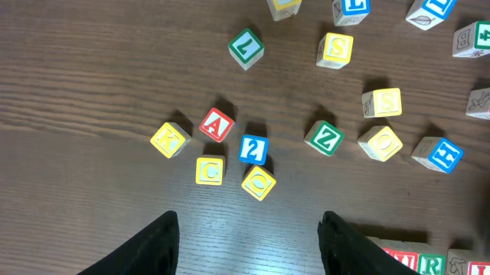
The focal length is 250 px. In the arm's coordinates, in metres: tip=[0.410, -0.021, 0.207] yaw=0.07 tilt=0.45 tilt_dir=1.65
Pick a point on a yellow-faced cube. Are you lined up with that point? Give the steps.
Yellow-faced cube: pixel (259, 182)
Where the gripper would land: (246, 163)
Offset right in the picture ≈ 0.015 m
Offset up in the picture ≈ -0.017 m
Picture right, in the arm's axes = (cos(yaw), sin(yaw)) = (cos(0.07), sin(0.07)) = (0.998, 0.070)
Picture up, in the arm's axes = (-sin(yaw), cos(yaw)) = (-0.070, 0.998)
Move = offset right * picture right + offset up * picture up = 0.015 * (0.998, 0.070) + (-0.017) * (-0.070, 0.998) = (0.016, -0.016) m
New position = tip + move = (0.410, -0.021) + (0.016, -0.016) = (0.426, -0.037) m
Length of the move = sqrt(0.016^2 + (-0.016)^2) = 0.023 m
Lined up (within 0.02 m)? 0.023 >= 0.02, so no
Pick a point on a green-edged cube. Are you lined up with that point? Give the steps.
Green-edged cube: pixel (324, 137)
Where the gripper would land: (246, 163)
Offset right in the picture ≈ 0.087 m
Offset up in the picture ≈ 0.033 m
Picture right, in the arm's axes = (cos(yaw), sin(yaw)) = (cos(0.07), sin(0.07)) = (0.998, 0.070)
Picture up, in the arm's axes = (-sin(yaw), cos(yaw)) = (-0.070, 0.998)
Move = offset right * picture right + offset up * picture up = 0.087 * (0.998, 0.070) + 0.033 * (-0.070, 0.998) = (0.085, 0.039) m
New position = tip + move = (0.410, -0.021) + (0.085, 0.039) = (0.495, 0.018) m
Length of the move = sqrt(0.085^2 + 0.039^2) = 0.094 m
Lined up (within 0.02 m)? 0.094 >= 0.02, so no
